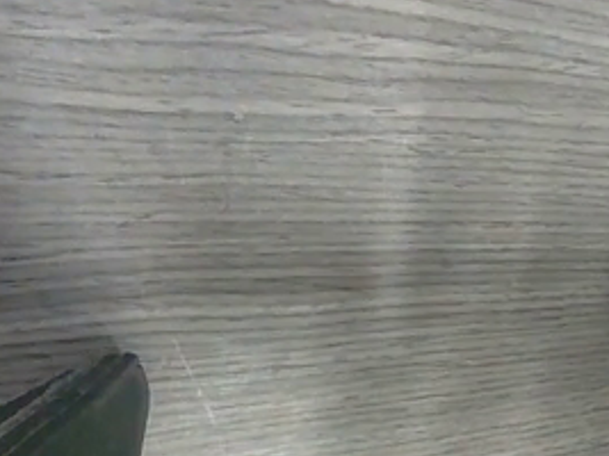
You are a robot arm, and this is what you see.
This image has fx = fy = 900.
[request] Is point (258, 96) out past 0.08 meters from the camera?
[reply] Yes
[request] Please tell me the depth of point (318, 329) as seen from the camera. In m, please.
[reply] Approx. 0.176 meters
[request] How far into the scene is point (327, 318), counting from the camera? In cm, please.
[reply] Approx. 17.6 centimeters
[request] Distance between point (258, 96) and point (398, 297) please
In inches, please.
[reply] Approx. 2.0 inches
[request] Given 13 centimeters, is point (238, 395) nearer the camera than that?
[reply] No
